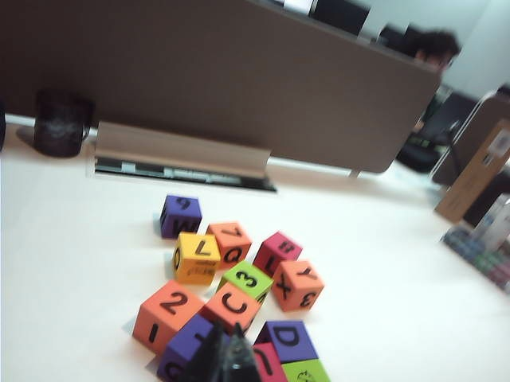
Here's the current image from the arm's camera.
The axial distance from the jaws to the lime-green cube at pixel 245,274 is 0.294 m.
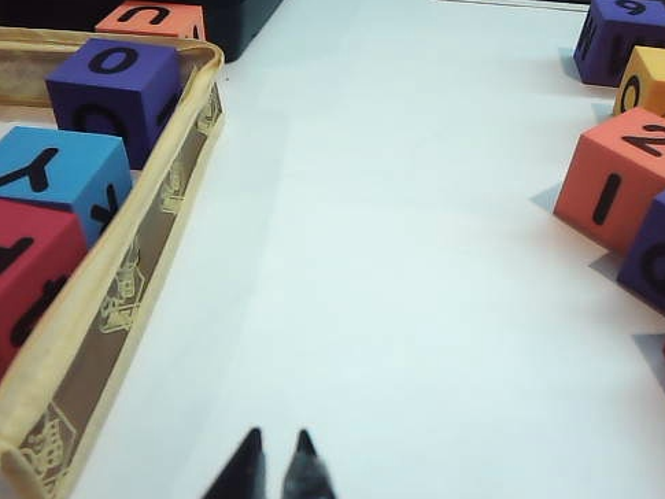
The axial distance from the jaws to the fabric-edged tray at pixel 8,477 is 0.047 m.
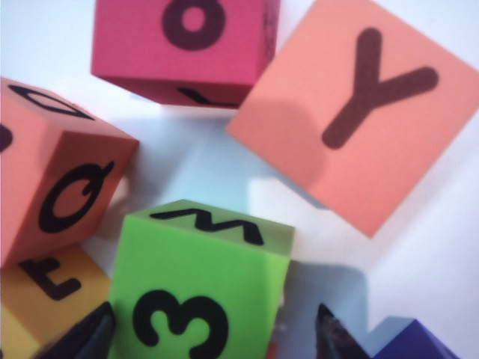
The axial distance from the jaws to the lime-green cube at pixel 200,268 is 0.009 m.
